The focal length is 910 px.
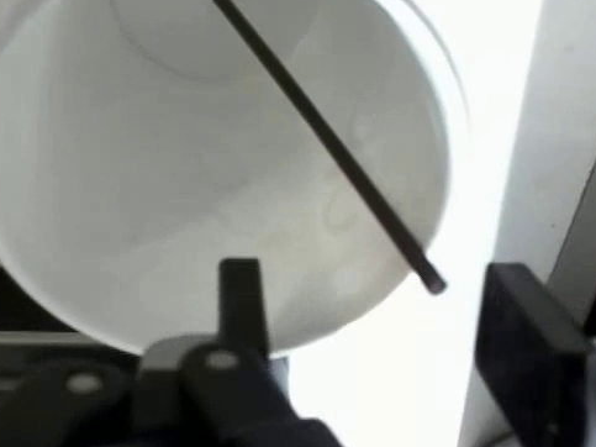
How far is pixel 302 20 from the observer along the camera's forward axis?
0.834 feet

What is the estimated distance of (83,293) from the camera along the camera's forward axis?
17.7 centimetres

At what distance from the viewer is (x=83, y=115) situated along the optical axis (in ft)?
0.691

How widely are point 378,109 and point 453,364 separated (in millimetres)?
167

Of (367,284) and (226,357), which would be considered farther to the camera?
(367,284)

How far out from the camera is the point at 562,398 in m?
0.137

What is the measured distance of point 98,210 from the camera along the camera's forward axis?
19.6 cm

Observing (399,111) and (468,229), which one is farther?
(468,229)

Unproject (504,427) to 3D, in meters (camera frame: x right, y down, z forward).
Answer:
(0.079, 0.080, 0.363)

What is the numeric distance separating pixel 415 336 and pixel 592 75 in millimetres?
109

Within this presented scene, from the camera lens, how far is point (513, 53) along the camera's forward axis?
27.4 cm

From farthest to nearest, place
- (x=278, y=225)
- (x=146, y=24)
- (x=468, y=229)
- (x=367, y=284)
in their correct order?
(x=468, y=229) > (x=146, y=24) > (x=278, y=225) > (x=367, y=284)

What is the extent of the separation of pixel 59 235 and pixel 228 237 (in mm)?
43

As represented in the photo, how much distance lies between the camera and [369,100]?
0.672 feet

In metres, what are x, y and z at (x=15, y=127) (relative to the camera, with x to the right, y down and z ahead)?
(-0.053, -0.018, 0.166)

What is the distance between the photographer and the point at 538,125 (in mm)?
289

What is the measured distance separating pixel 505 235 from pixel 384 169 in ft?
0.433
